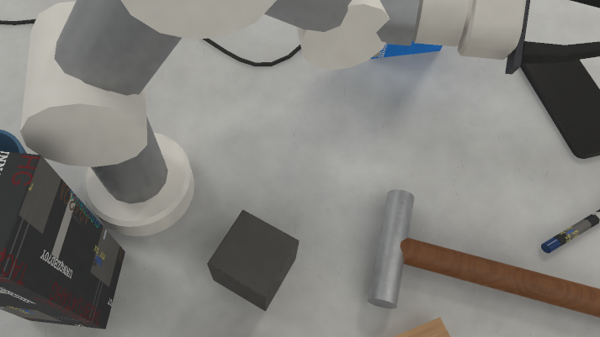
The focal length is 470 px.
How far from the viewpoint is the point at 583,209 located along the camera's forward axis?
0.502 m

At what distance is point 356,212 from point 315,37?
0.181m

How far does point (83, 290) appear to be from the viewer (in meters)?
0.357

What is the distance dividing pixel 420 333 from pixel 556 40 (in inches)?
16.33

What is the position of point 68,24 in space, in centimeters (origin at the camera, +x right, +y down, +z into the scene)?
(-13.7, -8.5, 27.3)

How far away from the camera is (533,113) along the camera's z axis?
1.816 feet

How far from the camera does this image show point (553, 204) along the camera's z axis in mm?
502

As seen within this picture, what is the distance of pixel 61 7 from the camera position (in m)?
0.307

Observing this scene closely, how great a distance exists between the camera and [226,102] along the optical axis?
53.5 centimetres

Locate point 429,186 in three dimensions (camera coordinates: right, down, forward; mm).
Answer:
(134, 18, 502)

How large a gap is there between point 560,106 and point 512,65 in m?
0.198

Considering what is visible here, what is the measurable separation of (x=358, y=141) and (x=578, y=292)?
245mm

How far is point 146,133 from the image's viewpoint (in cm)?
31.3

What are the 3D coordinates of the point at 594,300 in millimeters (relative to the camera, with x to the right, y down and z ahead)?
(258, 116, 433)

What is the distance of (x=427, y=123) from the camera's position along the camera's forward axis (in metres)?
0.539

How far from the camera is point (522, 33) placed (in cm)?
39.3

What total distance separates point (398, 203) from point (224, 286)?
184 millimetres

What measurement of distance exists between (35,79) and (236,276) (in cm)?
21.0
